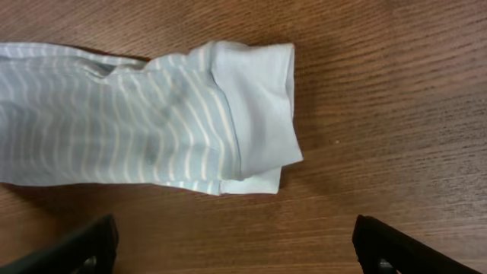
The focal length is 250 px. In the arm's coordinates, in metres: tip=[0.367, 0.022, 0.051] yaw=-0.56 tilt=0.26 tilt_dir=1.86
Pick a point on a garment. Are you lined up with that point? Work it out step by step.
Garment: at (173, 121)
Spot straight below the gripper: (259, 172)
Gap right in the picture ≈ -0.056 m
Gap up in the picture ≈ 0.027 m
Picture right, in the arm's axes = (cos(yaw), sin(yaw)) = (cos(-0.56), sin(-0.56)) = (0.847, -0.531)
Picture up, in the arm's axes = (-sin(yaw), cos(yaw)) = (0.531, 0.847)
Move = gap right · picture right + gap up · picture up = -0.056 · (0.847, -0.531) + 0.027 · (0.531, 0.847) = (-0.033, 0.053) m
Goal = tip + move = (0.367, 0.022) + (-0.033, 0.053) = (0.334, 0.075) m
Distance to move = √((-0.033)² + 0.053²) = 0.062 m
Lined up (within 0.02 m)? 0.062 ≥ 0.02, so no
